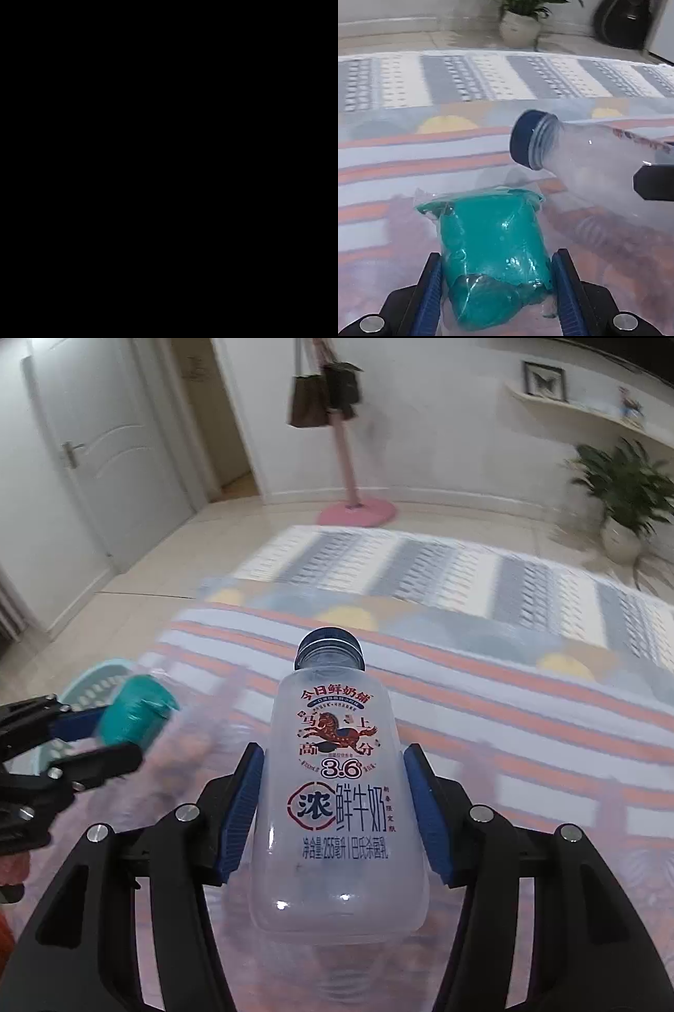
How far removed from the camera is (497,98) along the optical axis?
361 millimetres

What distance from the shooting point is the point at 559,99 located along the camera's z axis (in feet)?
1.25

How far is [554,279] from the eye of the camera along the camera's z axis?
0.10 meters

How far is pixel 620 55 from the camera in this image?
1.81 m

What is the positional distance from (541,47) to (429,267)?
1628 mm

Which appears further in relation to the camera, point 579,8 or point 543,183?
point 579,8

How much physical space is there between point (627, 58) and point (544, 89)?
5.418 feet

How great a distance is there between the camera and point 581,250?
0.22 m

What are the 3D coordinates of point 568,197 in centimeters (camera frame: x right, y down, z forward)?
(5.0, 2.3, 26.0)

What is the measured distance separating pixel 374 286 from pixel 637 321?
151mm

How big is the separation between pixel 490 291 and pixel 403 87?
0.991 feet

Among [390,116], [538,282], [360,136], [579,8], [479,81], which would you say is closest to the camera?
[538,282]

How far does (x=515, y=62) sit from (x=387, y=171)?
0.916ft

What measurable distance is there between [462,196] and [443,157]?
150 mm

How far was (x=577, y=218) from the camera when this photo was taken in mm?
245

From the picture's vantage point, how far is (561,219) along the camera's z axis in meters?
0.24

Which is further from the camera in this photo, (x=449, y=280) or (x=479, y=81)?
(x=479, y=81)

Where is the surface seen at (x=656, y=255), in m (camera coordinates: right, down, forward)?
(0.117, 0.067, 0.233)

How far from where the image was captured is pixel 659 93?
493 millimetres

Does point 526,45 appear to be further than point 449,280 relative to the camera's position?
Yes

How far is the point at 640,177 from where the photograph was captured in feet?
0.51

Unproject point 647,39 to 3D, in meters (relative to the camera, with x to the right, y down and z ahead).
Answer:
(0.921, -0.836, 1.898)

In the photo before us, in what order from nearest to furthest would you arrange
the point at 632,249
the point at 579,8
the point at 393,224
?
1. the point at 393,224
2. the point at 632,249
3. the point at 579,8
